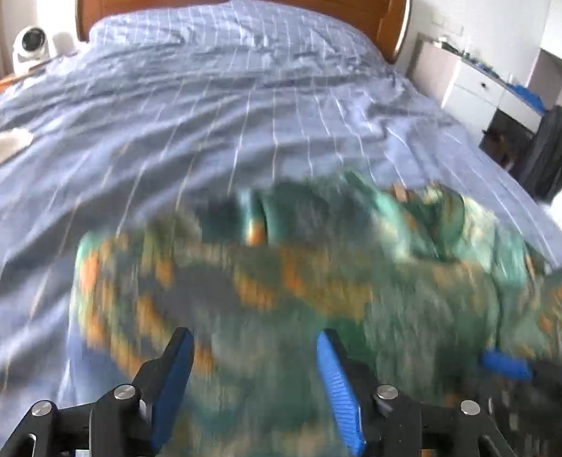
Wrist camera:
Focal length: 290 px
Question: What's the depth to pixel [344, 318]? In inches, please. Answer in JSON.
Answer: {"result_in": 7.2}

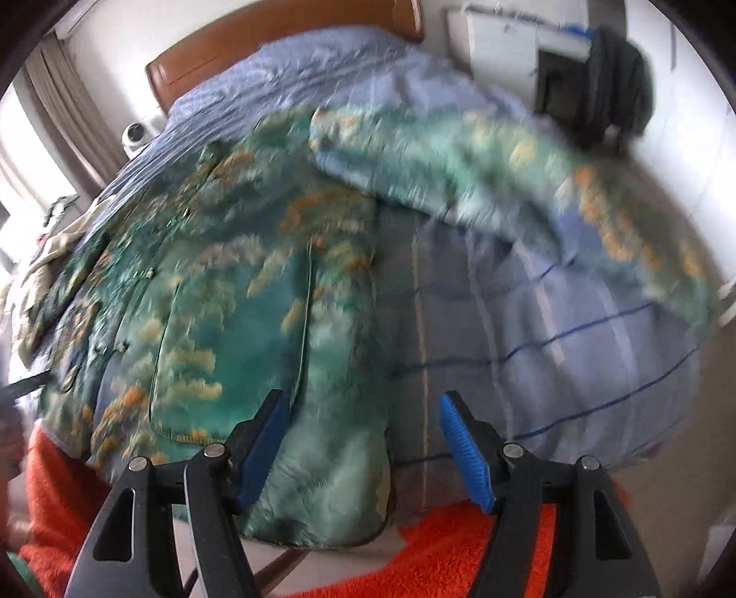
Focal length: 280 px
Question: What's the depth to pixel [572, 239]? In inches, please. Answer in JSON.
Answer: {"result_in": 6.2}

